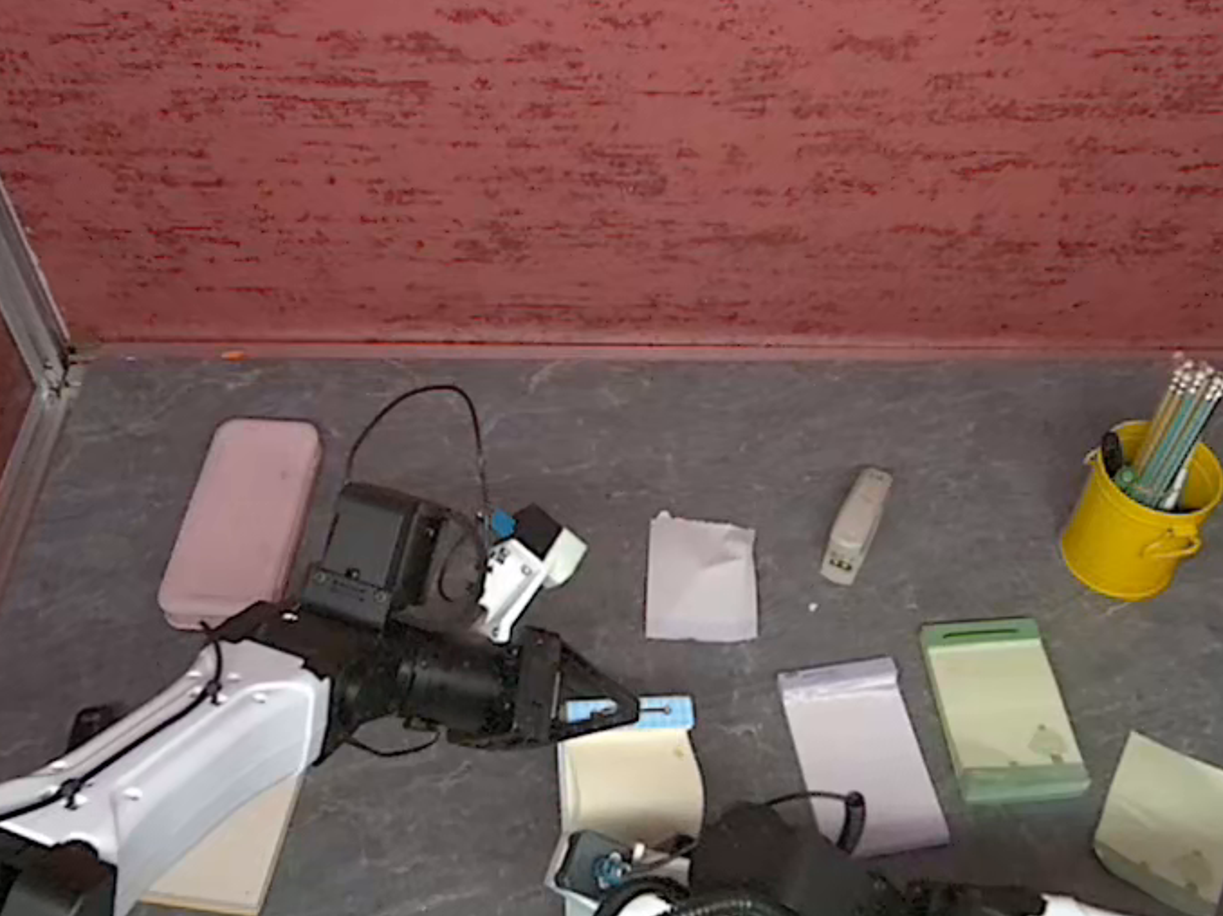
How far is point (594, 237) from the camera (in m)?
1.156
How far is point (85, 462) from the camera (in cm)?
115.6
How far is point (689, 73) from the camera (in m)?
1.024
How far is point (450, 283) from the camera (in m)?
1.209
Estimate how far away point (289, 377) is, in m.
1.217
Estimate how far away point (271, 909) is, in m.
0.894
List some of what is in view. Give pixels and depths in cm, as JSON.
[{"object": "bundle of pencils", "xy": [1189, 393], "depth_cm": 97.9}, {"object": "yellow pencil cup", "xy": [1119, 545], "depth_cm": 101.8}]
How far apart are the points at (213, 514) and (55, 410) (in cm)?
26.3
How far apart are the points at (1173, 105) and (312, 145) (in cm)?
70.3
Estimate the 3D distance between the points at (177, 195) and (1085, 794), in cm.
88.2
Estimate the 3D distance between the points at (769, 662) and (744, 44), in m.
0.480
